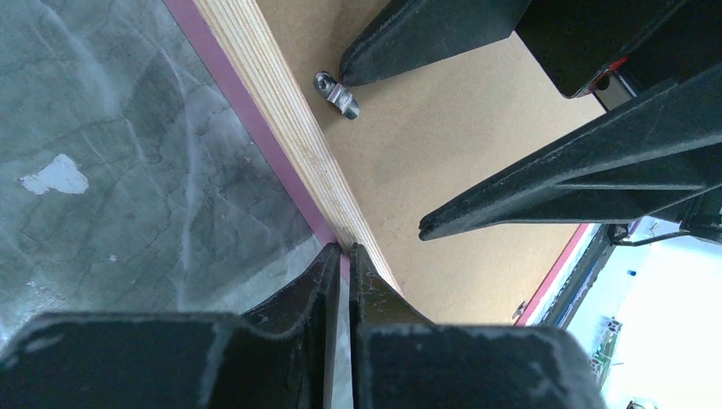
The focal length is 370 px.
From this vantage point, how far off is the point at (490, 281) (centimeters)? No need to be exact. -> 28 cm.
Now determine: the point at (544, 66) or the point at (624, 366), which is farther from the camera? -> The point at (624, 366).
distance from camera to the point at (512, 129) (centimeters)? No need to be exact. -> 23 cm.
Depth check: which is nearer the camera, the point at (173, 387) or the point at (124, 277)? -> The point at (173, 387).
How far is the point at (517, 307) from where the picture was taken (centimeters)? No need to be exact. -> 33 cm.
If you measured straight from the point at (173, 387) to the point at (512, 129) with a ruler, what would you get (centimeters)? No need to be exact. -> 24 cm.
